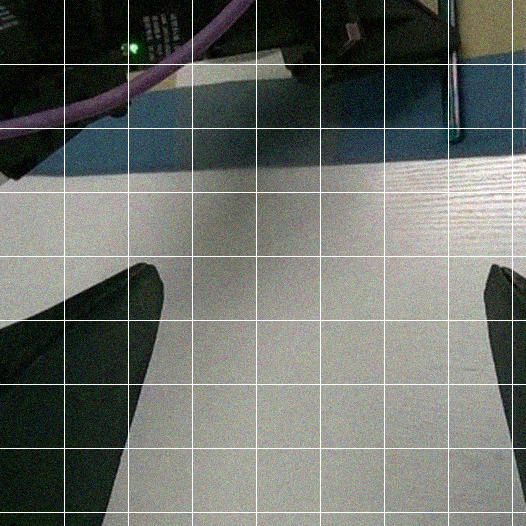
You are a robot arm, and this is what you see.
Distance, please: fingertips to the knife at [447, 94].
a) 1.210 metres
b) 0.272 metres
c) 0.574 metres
b)
